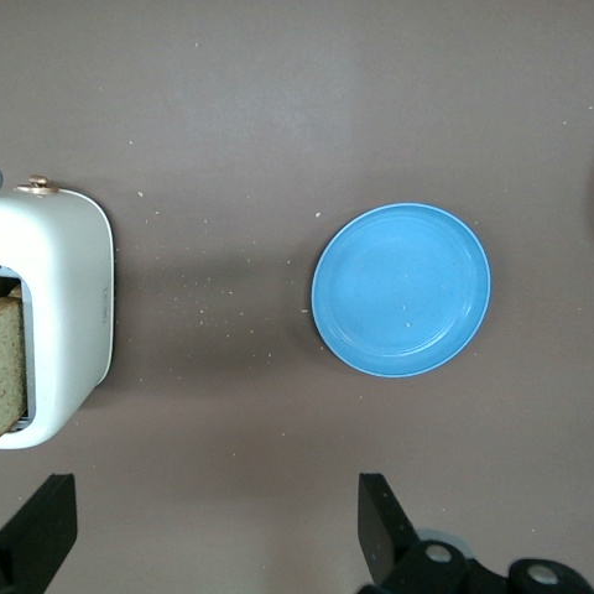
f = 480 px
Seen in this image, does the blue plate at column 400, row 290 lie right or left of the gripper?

right

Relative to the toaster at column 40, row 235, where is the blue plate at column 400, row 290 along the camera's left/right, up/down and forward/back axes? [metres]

right: 0.34 m / down: 0.04 m / forward: 0.16 m

